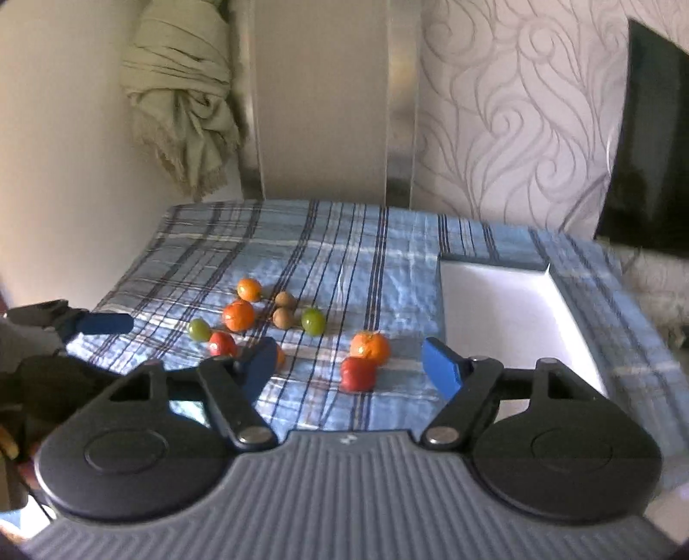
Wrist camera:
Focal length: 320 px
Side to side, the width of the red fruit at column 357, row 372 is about 3.3 cm.
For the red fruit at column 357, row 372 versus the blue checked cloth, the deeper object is the blue checked cloth.
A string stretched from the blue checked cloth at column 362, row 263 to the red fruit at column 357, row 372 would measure 22.4 cm.
